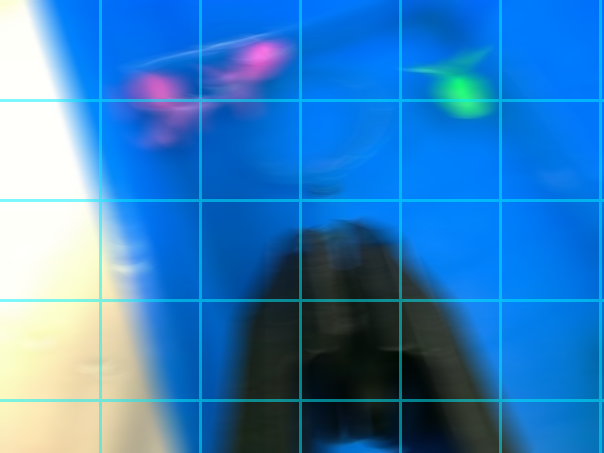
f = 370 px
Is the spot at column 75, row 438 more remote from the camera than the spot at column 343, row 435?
Yes
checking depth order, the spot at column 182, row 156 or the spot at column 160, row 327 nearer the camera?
The spot at column 160, row 327
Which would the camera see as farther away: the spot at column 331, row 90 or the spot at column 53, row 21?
The spot at column 331, row 90
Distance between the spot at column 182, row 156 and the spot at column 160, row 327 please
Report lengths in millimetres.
105 mm
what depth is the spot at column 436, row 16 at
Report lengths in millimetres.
197 mm
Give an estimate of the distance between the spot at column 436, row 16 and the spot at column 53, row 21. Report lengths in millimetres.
179 mm
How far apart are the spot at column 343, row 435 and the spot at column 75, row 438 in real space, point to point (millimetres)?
148 mm
